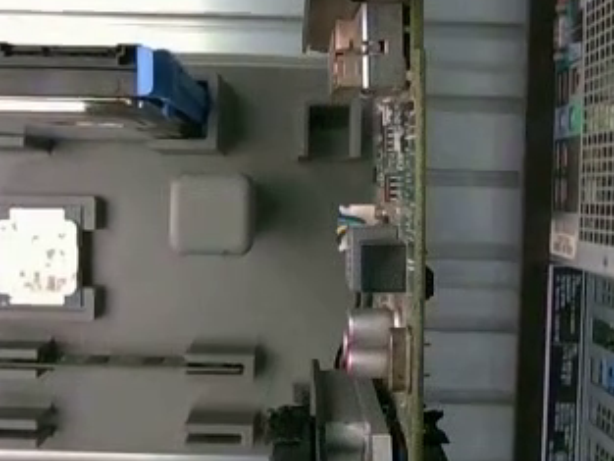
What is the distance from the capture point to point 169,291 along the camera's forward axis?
1.366ft

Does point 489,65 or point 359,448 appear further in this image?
point 489,65

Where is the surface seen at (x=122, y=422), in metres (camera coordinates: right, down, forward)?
(-0.099, 0.104, 0.419)

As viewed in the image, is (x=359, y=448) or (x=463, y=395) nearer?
(x=359, y=448)

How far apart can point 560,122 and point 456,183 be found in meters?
0.063

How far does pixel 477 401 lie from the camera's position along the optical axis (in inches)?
16.73

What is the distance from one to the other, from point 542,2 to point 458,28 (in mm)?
45

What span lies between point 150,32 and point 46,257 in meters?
0.133

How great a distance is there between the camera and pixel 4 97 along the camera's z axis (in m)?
0.264

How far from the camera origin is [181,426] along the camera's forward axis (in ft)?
1.373

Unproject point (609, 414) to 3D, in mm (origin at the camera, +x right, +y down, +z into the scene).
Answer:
(146, 89, 374)

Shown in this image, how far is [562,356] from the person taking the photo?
0.406m

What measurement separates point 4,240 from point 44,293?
34 mm

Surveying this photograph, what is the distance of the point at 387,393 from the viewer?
0.448 feet

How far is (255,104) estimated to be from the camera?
0.412 m

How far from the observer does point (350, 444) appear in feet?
0.410

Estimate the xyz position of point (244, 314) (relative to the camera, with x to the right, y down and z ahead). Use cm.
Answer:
(-3.4, 4.5, 41.7)

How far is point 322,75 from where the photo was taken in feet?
1.345

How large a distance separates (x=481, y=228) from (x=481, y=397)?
93 millimetres

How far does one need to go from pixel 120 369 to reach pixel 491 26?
0.874 feet
